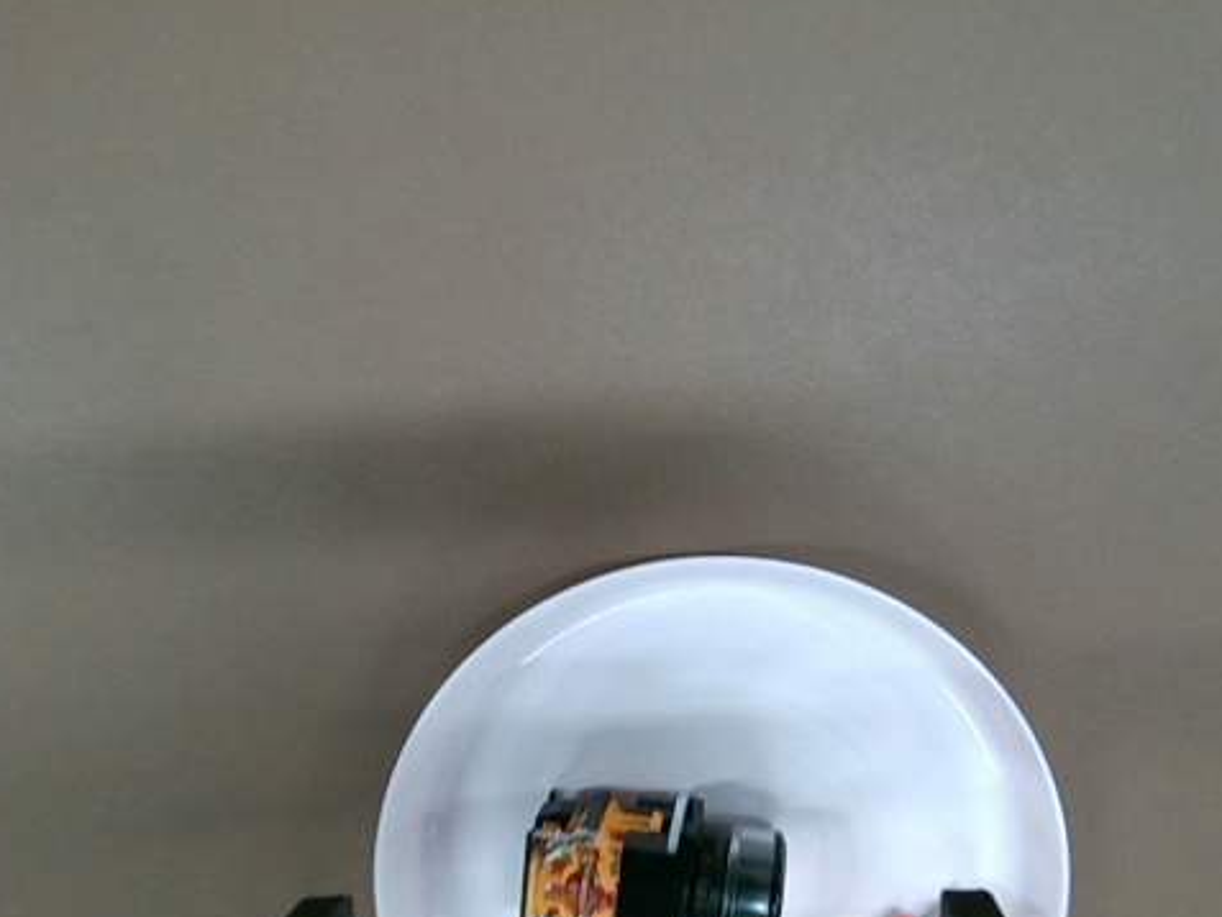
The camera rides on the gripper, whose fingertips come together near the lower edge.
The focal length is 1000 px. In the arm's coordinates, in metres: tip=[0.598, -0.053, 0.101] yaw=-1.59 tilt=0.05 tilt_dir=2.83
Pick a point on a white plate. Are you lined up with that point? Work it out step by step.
White plate: pixel (772, 687)
Spot straight below the gripper: (674, 704)
Error right in the picture: about 0.027 m
Error up in the picture: about 0.005 m
Picture right, in the arm's axes = (cos(yaw), sin(yaw)) = (cos(-1.59), sin(-1.59)) = (-0.019, -1.000)
Picture up, in the arm's axes = (-sin(yaw), cos(yaw)) = (1.000, -0.019)
Move = error right * picture right + error up * picture up = 0.027 * (-0.019, -1.000) + 0.005 * (1.000, -0.019) = (0.004, -0.027) m
Target = tip + move = (0.598, -0.053) + (0.004, -0.027) = (0.602, -0.080) m
Length of the move = sqrt(0.004^2 + (-0.027)^2) = 0.027 m
Lined up (within 0.02 m)? 0.027 >= 0.02, so no
